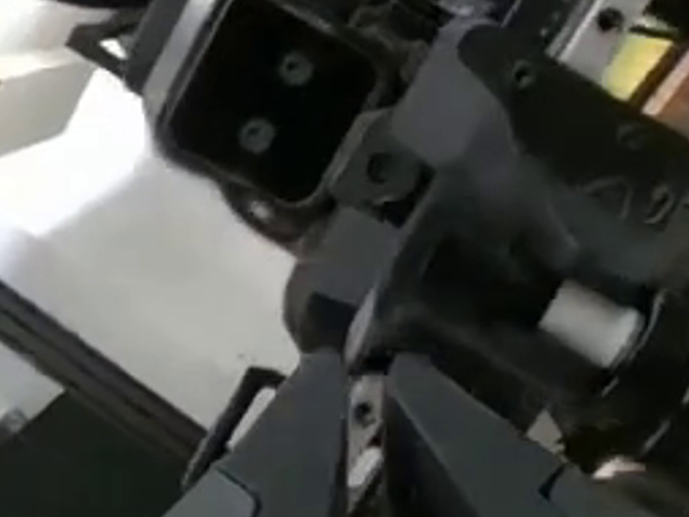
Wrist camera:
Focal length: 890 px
Operator: Of point (608, 240) and point (61, 199), is the latter farther from the camera? Return a boolean.
Robot: true
Operator: what is distance of point (434, 172) to the camera
Roughly is fine.
Robot: 181 millimeters
Operator: What's the camera depth reading for point (349, 74)? Roughly is fine.
Robot: 205 millimeters
Operator: From the camera, how far is point (254, 191)? Roughly is fine.
Robot: 209 millimeters
Operator: Range to point (409, 17)? Roughly is fine.
Robot: 209 millimeters
Operator: Estimate how far from the lens point (562, 44) is. Roughly is fine.
Robot: 188 millimeters
